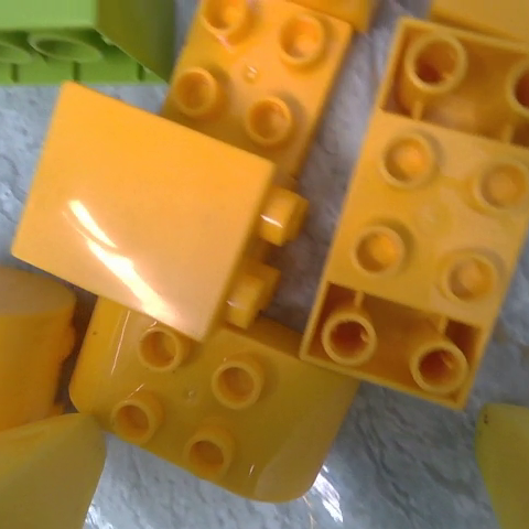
1. Reading across the image the way English is read, which one comes earlier, the orange bricks at (260, 77) or the long upturned brick at (441, 209)?
1: the orange bricks 2: the long upturned brick
1
2. With only leftward moves allowed in the camera's view, which of the long upturned brick at (441, 209) or the stud-up square brick at (204, 408) should be moved to close the gap between them?
1: the long upturned brick 2: the stud-up square brick
1
3. Which of the orange bricks at (260, 77) or the stud-up square brick at (204, 408) sits with a smaller gap to the image's lower border?
1: the orange bricks 2: the stud-up square brick
2
4. Panning which way, left or right, would carry the smooth-faced brick at (143, 204) out of view before it ever reaches the centre?
1: left 2: right
2
